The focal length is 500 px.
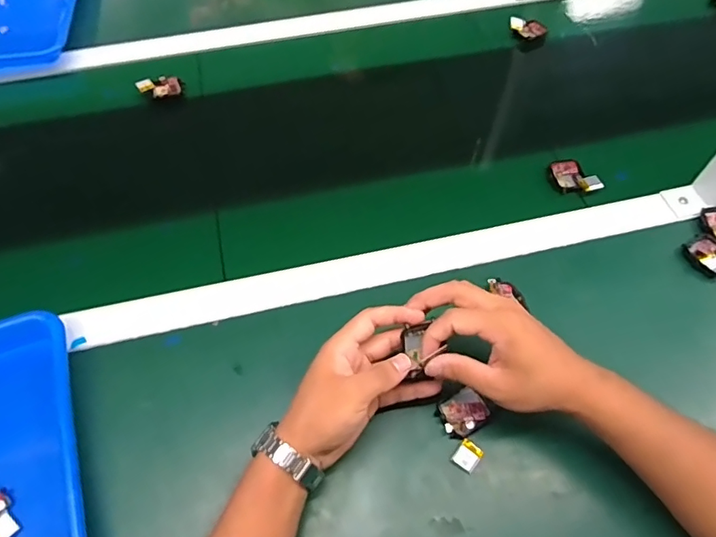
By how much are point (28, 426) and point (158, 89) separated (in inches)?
17.18

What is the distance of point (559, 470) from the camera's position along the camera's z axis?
0.417 m

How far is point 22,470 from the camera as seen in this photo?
40.9 centimetres

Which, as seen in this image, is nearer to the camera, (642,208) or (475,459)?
(475,459)

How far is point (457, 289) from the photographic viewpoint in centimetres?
40.6

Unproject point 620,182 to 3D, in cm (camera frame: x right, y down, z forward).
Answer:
(29.9, -9.8, 57.5)

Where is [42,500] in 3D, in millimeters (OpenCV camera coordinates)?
(-249, 183, 398)

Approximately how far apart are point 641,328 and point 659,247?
9.1 centimetres

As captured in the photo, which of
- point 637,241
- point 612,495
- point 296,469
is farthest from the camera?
point 637,241

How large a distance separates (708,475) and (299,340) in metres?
0.338

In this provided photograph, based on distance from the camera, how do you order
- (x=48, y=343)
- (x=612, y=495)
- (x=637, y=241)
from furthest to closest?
(x=637, y=241)
(x=48, y=343)
(x=612, y=495)

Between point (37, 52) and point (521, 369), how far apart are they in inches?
29.40

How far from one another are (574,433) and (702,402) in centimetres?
13.3

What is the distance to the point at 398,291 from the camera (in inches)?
20.25

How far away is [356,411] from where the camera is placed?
0.368m

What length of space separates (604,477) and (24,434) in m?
0.478

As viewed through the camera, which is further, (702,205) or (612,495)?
(702,205)

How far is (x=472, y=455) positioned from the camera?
1.376 ft

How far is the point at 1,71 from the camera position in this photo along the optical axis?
2.215 feet

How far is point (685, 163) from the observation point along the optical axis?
0.558 metres

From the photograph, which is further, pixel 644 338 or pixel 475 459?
pixel 644 338

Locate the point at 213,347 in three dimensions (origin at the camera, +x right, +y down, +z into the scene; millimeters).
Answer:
(-138, 75, 479)

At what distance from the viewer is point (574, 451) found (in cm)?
42.3
